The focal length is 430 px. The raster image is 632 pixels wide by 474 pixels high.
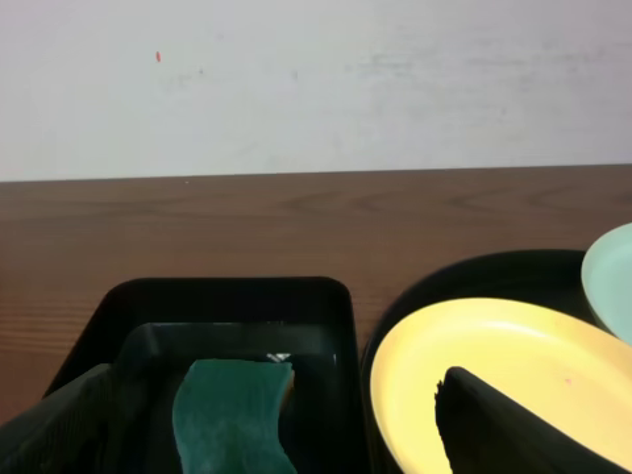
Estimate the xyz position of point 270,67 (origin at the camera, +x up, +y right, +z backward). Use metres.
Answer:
(0.212, -0.058, -0.532)

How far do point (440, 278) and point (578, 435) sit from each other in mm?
147

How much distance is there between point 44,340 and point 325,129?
41.1 cm

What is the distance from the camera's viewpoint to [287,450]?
251 millimetres

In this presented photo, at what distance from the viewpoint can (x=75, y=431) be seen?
7.3cm

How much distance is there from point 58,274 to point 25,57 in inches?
12.22

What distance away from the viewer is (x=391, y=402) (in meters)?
0.273

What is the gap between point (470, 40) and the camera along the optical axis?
527mm

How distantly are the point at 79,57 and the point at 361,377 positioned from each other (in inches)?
20.46

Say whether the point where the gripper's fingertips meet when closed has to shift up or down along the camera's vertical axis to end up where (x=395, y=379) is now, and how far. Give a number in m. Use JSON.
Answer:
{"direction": "down", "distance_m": 0.061}

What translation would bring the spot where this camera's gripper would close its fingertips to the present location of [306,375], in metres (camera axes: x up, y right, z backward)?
(-0.065, 0.002, -0.208)

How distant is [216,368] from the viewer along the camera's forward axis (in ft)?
0.885

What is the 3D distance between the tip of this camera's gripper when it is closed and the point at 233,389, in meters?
0.178

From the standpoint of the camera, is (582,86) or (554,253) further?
(582,86)

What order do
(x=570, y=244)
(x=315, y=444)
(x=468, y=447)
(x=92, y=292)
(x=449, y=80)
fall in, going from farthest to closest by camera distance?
1. (x=449, y=80)
2. (x=570, y=244)
3. (x=92, y=292)
4. (x=315, y=444)
5. (x=468, y=447)

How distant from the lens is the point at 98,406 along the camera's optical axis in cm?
8.2

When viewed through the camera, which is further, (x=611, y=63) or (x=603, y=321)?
(x=611, y=63)

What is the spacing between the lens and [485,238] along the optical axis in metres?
0.457

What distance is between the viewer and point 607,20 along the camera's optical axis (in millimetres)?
526

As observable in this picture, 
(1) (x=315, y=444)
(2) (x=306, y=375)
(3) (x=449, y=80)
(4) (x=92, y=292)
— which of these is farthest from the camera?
(3) (x=449, y=80)

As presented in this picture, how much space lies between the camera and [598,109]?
0.581 meters

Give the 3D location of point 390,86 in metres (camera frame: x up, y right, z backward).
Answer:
(0.191, 0.093, -0.551)

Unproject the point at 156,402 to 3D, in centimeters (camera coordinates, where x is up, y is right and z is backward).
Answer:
(-11.3, -10.9, -28.2)

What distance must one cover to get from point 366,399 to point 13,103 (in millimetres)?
597

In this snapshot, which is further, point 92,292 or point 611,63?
point 611,63

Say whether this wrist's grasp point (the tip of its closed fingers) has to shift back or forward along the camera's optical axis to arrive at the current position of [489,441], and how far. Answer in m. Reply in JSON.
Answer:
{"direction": "back", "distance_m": 0.017}

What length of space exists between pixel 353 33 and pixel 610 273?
0.367 metres
